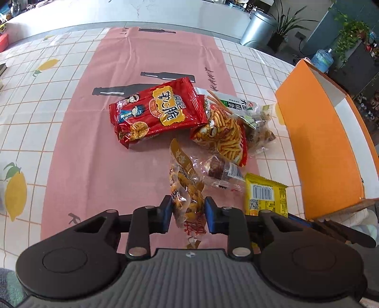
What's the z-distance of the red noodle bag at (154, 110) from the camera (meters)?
0.209 meters.
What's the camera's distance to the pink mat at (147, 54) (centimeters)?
31.1 centimeters.
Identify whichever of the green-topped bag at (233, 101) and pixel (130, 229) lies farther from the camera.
The green-topped bag at (233, 101).
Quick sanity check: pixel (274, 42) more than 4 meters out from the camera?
No.
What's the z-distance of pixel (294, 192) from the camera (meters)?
0.253 meters.
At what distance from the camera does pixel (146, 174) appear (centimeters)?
20.6 centimeters.
